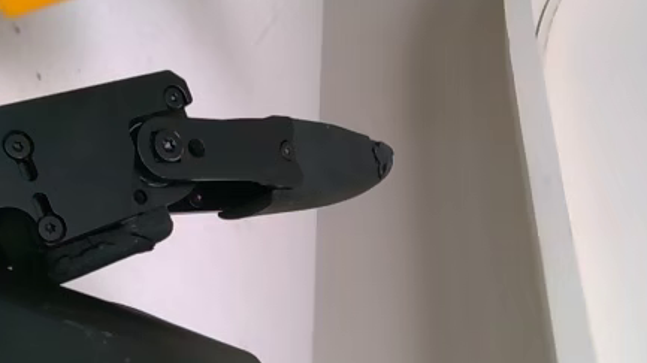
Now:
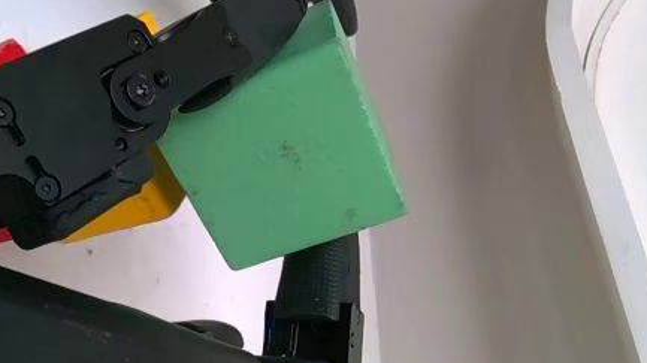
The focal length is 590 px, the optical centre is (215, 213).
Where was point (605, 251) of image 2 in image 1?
[524, 191]
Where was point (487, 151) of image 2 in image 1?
[438, 102]
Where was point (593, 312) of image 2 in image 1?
[512, 254]
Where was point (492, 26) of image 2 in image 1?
out of view
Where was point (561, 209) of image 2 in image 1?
[496, 160]
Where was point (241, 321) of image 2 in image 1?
hidden
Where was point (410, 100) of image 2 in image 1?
[372, 48]
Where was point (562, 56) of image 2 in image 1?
[512, 11]
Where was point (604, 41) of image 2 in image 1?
[559, 9]
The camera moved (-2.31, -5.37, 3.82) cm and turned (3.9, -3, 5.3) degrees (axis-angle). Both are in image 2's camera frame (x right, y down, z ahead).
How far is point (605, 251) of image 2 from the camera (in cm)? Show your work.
Match in image 1: (524, 191)
Lens distortion: small
Corrected for the turn = (524, 191) rotated by (-3.9, 3, -5.3) degrees = (562, 200)
Disparity in y = 200 - 251 = -51 px
Pixels from centre = 200 - 213 = -13 px
Depth = (focal length * move down - pixels from centre * move ahead) / disparity = (590 * (-5.37) - (-13) * 3.82) / (-51) = (-3168.3 - (-49.66)) / (-51) = -3118.64 / (-51) = 61.1 cm
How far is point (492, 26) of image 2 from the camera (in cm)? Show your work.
Match in image 1: out of view, so can't triangulate
Depth: about 95.5 cm
